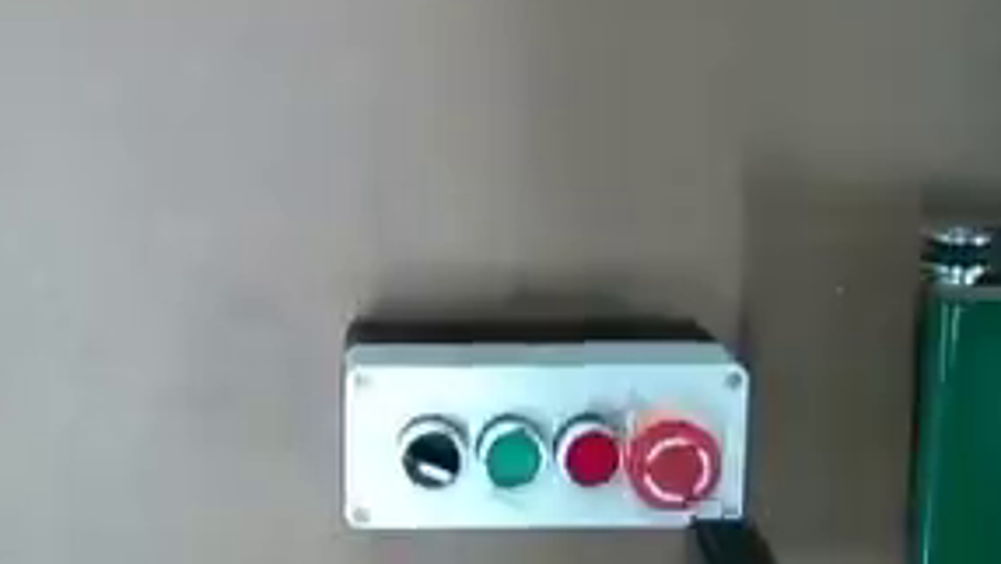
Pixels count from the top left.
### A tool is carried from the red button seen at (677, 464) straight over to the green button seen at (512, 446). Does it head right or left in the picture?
left

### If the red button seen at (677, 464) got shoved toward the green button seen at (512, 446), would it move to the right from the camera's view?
no

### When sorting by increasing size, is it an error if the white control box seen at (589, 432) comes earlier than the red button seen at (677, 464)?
yes

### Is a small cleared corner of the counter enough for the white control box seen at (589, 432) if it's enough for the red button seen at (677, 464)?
no

